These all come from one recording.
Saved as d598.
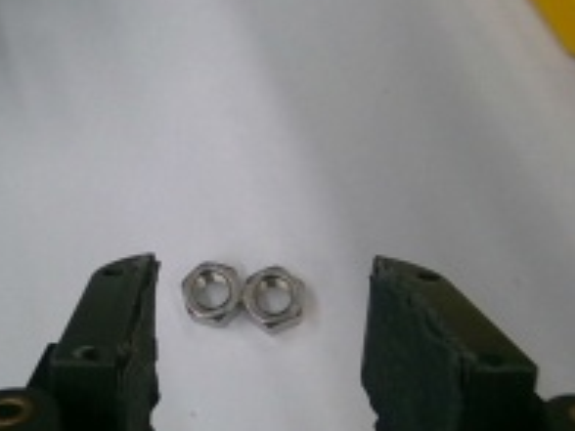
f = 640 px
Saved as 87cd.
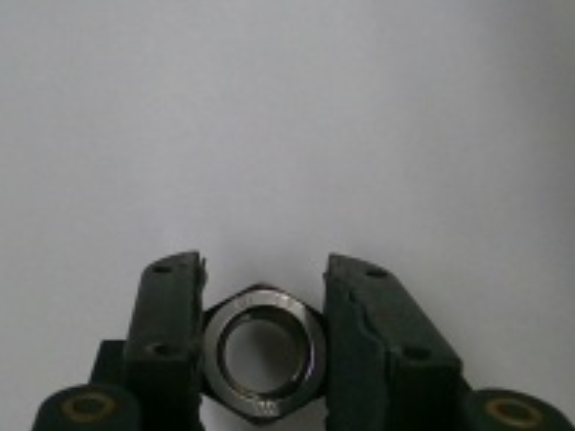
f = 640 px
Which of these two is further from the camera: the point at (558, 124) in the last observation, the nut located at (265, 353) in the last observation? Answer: The point at (558, 124) in the last observation
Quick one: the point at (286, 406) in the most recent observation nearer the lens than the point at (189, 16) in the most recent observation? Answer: Yes
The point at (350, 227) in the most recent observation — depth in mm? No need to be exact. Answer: Roughly 123mm
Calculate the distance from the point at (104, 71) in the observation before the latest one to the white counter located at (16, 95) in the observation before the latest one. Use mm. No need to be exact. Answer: Roughly 42mm
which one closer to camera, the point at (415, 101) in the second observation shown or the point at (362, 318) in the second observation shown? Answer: The point at (362, 318) in the second observation shown
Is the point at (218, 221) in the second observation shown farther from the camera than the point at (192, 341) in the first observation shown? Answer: No
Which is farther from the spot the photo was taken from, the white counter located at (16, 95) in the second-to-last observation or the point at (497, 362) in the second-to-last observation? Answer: The white counter located at (16, 95) in the second-to-last observation
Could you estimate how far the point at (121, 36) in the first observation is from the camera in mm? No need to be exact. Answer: Roughly 292mm
